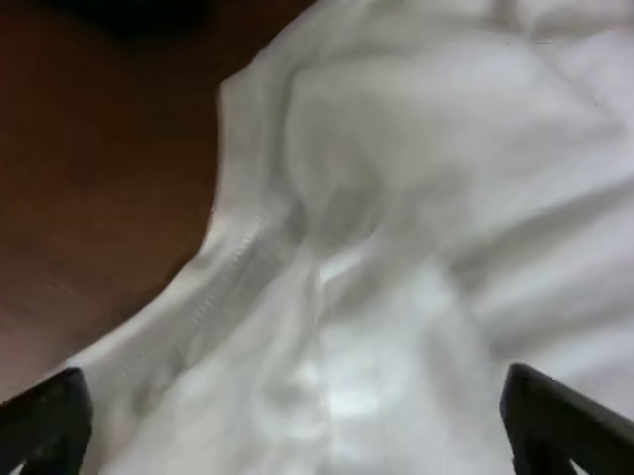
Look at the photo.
Tell me the distance between the camera and point (x=40, y=231). Roughly is fine.
0.19 metres.
Estimate, in the real 3D scene, the distance from point (x=148, y=250) to point (x=229, y=215). Roughly is fine.
0.04 metres.
Quick one: depth of point (x=518, y=122)? Roughly is fine.
0.18 metres.
